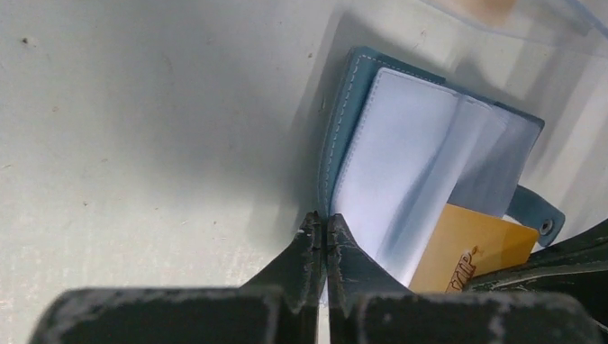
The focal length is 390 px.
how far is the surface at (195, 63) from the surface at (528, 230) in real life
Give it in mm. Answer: Around 180 mm.
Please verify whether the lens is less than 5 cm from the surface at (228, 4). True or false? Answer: false
